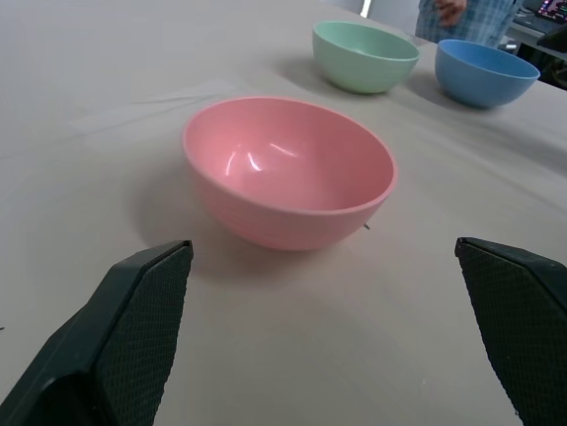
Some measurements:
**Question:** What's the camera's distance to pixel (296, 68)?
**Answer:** 51cm.

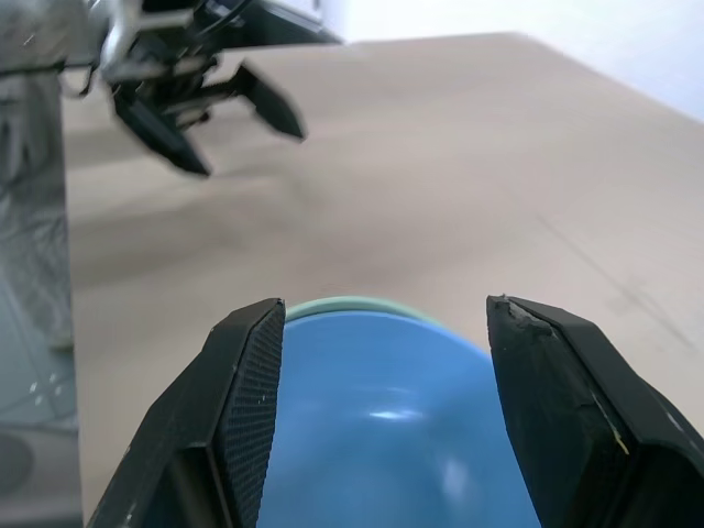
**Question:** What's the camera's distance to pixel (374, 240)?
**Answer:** 35cm.

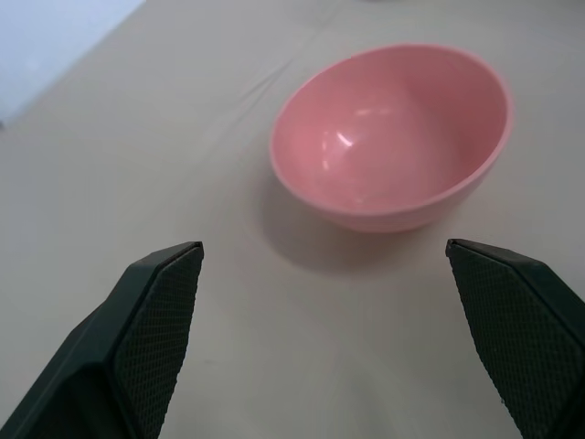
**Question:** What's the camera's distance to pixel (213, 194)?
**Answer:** 31cm.

